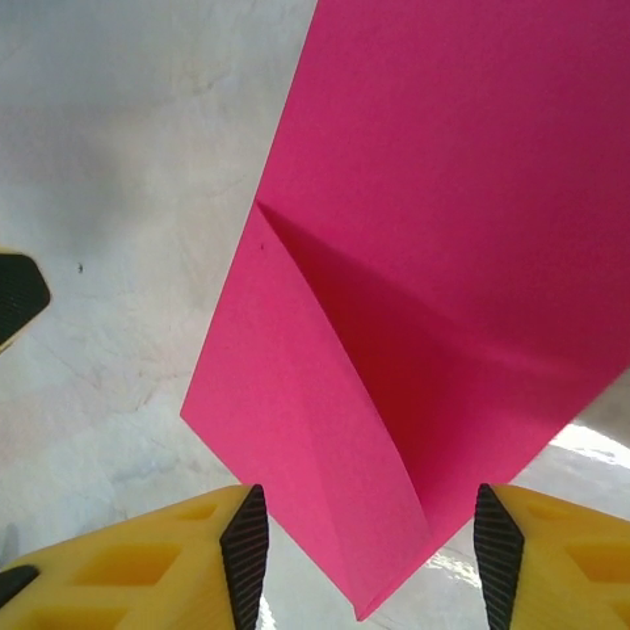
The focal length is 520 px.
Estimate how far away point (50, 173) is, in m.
0.193
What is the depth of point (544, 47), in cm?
9.0
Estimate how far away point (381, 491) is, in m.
0.143
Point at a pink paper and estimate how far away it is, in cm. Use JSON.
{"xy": [507, 184], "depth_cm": 10.0}
